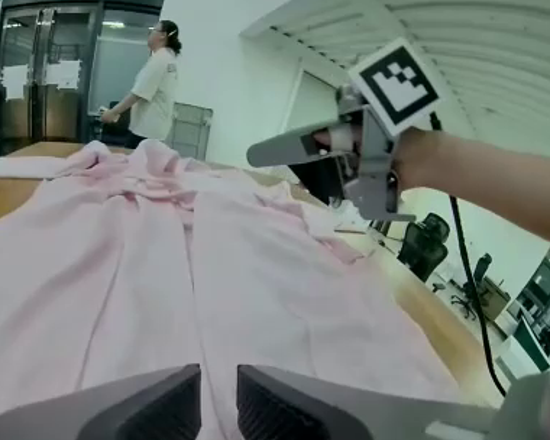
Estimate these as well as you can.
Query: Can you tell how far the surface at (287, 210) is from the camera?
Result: It's about 47.0 cm away.
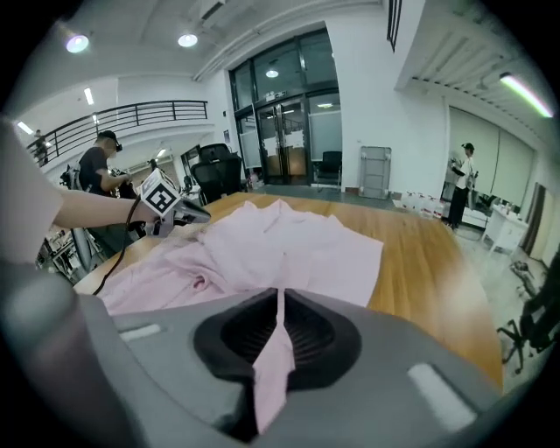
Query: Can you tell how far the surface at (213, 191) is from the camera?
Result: It's about 131.8 cm away.
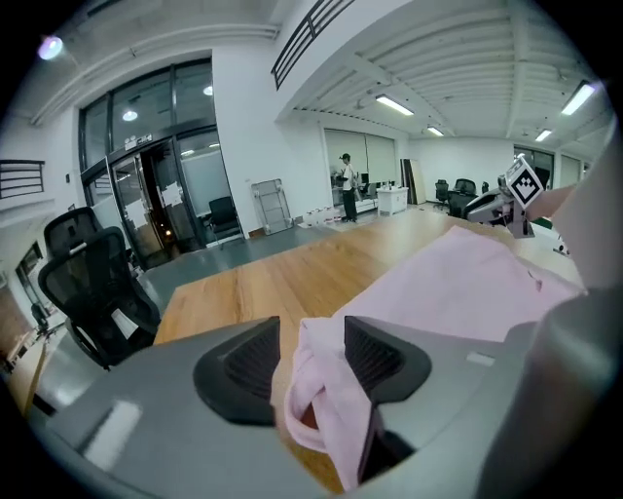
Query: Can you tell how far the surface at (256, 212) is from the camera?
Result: It's about 299.1 cm away.
